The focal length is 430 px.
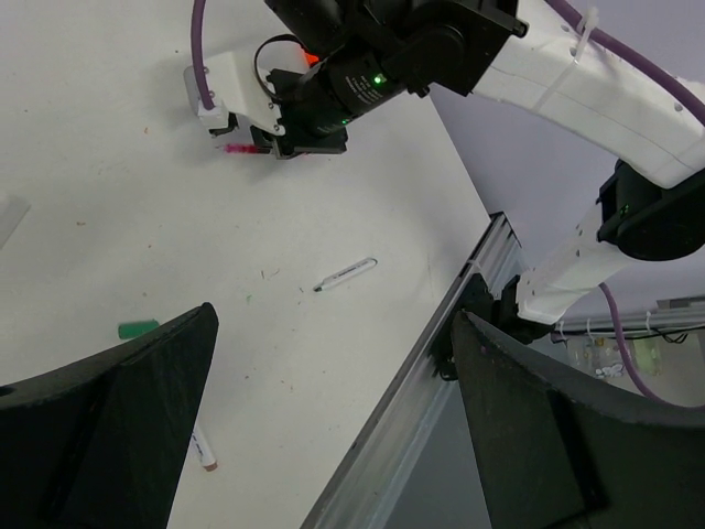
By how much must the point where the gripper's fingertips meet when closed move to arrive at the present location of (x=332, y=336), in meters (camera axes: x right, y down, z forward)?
(-0.016, 0.065, 0.365)

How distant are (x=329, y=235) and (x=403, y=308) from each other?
0.527ft

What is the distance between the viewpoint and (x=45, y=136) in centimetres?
34.2

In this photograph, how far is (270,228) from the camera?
0.479 meters

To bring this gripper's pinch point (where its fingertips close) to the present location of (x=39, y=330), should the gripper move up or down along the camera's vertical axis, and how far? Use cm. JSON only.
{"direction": "down", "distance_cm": 2.9}

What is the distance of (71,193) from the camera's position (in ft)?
1.140

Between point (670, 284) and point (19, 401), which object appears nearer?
point (19, 401)

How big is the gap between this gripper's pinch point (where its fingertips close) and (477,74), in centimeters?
23.7

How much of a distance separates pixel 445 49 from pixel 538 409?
0.887 feet

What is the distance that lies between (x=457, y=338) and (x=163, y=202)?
34.2 cm

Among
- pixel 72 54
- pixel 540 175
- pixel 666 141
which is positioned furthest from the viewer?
pixel 540 175

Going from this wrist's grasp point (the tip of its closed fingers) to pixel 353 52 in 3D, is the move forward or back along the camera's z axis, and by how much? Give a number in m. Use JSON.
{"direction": "forward", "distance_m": 0.173}

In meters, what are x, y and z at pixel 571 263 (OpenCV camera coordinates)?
(0.242, -0.004, 0.471)

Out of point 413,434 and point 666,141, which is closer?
point 666,141

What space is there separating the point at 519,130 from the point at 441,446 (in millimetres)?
548

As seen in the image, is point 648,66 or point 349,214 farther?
point 349,214

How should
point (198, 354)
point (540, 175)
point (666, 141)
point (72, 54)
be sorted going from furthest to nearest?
point (540, 175), point (72, 54), point (666, 141), point (198, 354)

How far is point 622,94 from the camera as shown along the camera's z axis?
0.972 feet

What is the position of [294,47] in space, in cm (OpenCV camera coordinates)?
(-7.2, -28.2, 55.1)

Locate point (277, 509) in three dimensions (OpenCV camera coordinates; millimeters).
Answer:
(-74, 241, 427)

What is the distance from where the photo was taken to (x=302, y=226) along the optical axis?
1.676 feet

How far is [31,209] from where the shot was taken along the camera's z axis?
327 mm

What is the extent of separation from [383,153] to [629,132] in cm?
36.9

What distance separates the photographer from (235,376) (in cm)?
42.0

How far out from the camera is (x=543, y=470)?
0.258 feet

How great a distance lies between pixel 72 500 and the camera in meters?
0.075
